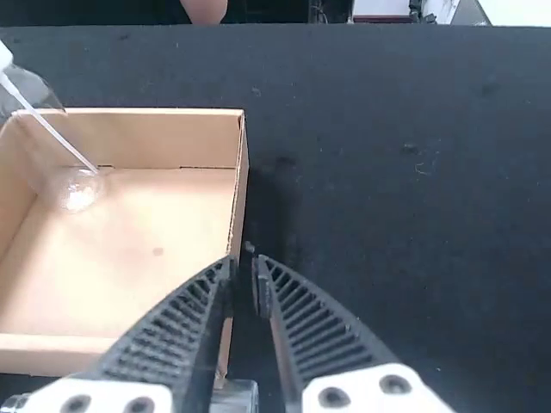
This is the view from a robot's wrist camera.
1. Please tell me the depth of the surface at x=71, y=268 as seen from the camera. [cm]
About 21.9 cm from the camera.
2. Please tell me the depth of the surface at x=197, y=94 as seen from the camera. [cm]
About 31.4 cm from the camera.
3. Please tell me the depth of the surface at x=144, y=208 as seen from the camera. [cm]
About 23.7 cm from the camera.
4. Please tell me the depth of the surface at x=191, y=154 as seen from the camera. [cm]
About 24.7 cm from the camera.
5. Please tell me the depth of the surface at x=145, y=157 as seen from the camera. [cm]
About 24.7 cm from the camera.
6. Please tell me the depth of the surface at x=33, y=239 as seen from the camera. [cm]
About 24.1 cm from the camera.
